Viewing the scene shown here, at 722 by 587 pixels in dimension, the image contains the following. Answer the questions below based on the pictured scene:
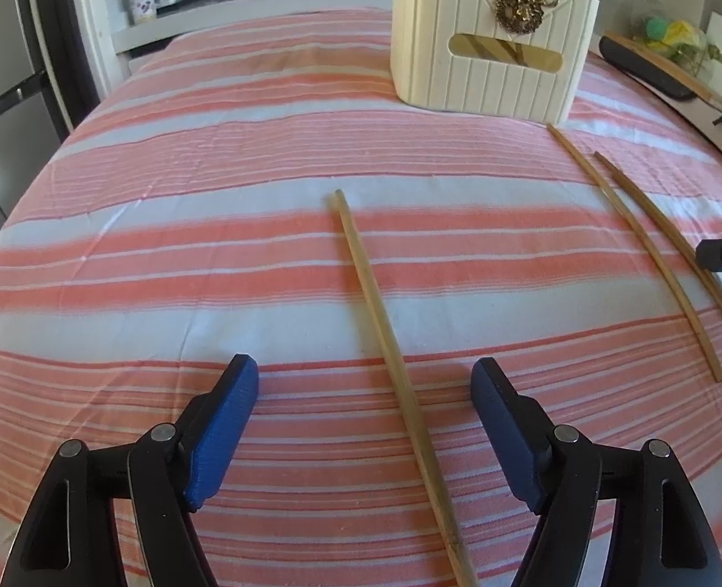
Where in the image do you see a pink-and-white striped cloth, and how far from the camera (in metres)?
[195, 249], 0.154 metres

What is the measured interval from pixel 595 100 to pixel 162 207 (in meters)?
0.443

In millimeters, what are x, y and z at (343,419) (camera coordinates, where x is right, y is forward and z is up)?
(-6, 111, -42)

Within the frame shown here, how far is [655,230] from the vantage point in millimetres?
171

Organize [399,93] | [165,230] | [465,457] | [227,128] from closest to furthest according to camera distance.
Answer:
[465,457], [165,230], [227,128], [399,93]

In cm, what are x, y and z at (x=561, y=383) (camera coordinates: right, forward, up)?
(7.7, 11.7, -3.6)

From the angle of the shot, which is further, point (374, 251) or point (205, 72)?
point (205, 72)

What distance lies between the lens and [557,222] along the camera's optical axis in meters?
0.169

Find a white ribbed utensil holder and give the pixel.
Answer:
(489, 45)

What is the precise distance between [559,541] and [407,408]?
0.074m

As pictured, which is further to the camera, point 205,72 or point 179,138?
point 205,72

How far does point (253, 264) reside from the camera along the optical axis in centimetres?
14.9

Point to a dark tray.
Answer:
(643, 66)

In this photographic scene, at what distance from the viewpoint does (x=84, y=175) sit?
0.199 m

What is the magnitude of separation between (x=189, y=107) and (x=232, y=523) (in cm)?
30.5

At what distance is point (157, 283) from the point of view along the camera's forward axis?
141mm

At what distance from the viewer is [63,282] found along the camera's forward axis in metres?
0.140

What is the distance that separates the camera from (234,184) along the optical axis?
183mm

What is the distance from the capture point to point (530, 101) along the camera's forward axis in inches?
9.01

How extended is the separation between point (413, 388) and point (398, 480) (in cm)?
3.3
